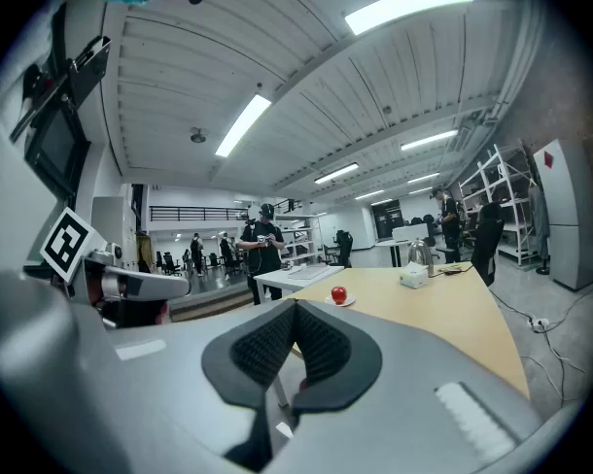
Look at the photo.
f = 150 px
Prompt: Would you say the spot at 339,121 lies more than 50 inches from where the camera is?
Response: yep

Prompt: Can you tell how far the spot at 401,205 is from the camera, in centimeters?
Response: I'd say 472.3 centimeters.

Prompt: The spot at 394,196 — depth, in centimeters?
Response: Maybe 472.6 centimeters.

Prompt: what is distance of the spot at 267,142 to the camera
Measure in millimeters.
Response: 2292 millimeters or so.

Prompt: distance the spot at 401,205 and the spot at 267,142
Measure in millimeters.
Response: Best guess: 5105 millimeters.

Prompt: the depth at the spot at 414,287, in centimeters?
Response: 59.6 centimeters or so.

